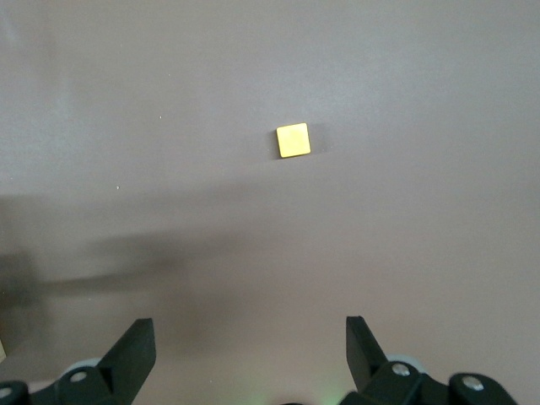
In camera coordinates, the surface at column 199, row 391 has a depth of 68.8 centimeters.
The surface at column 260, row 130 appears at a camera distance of 58.2 centimeters.
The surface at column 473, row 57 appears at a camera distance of 55.5 centimeters.
